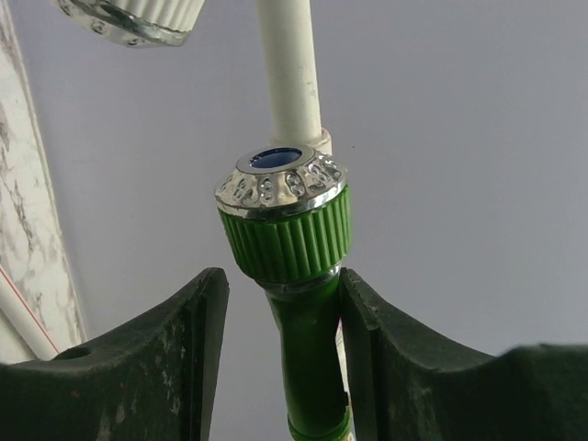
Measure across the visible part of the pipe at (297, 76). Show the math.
Real span ≈ 2.3 cm
Endpoints: (268, 80), (315, 74)
Span in the image = √((315 − 268)² + (80 − 74)²) = 47 px
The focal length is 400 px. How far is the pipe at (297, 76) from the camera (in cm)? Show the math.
Distance from the camera = focal length × real span ÷ span in the image = 400 × 2.3 ÷ 47 = 19.6 cm
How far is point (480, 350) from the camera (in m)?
0.691
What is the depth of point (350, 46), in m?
0.617
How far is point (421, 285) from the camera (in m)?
0.673
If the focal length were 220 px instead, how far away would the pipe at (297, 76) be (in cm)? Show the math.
Distance from the camera = focal length × real span ÷ span in the image = 220 × 2.3 ÷ 47 = 10.8 cm
